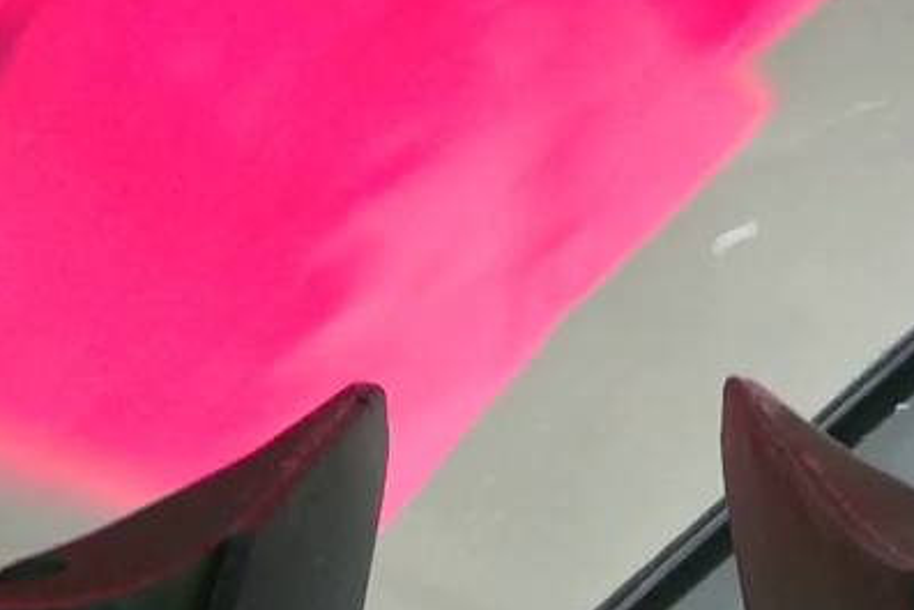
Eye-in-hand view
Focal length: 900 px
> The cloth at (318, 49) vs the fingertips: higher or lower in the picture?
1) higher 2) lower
1)
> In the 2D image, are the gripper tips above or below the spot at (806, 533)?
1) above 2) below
1)
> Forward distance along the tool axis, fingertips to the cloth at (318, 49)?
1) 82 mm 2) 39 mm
1)
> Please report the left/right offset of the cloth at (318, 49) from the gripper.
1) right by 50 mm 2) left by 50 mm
2)
